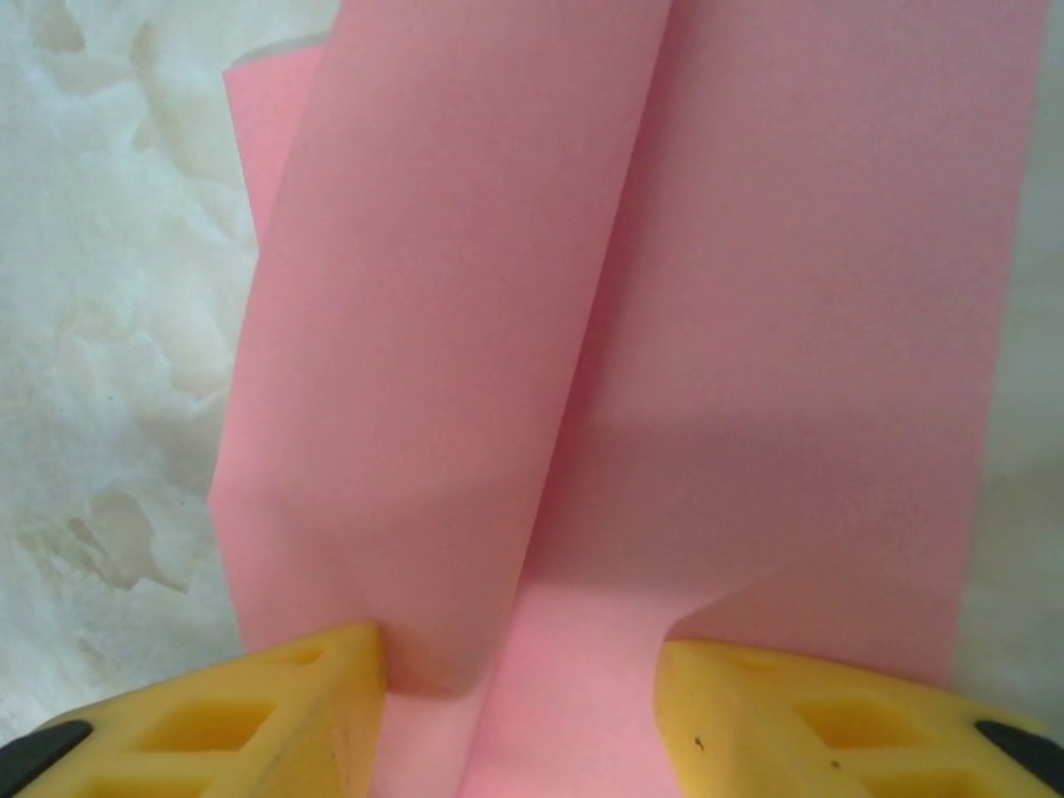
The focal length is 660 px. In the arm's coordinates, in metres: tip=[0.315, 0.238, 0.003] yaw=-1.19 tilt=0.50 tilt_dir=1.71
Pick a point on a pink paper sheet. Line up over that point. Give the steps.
Pink paper sheet: at (762, 481)
Where the gripper would land: (555, 628)
Offset right in the image ~ 0.027 m
Offset up in the image ~ 0.031 m
Image right, in the arm's axes = (cos(yaw), sin(yaw)) = (cos(-1.19), sin(-1.19)) = (0.372, -0.928)
Image up, in the arm's axes = (-sin(yaw), cos(yaw)) = (0.928, 0.372)
Move = offset right * image right + offset up * image up = 0.027 * (0.372, -0.928) + 0.031 * (0.928, 0.372) = (0.039, -0.014) m
New position = tip + move = (0.315, 0.238) + (0.039, -0.014) = (0.354, 0.224) m
Length of the move = sqrt(0.039**2 + (-0.014)**2) = 0.041 m
Lined up before the move (within 0.02 m)? 0.041 >= 0.02, so no
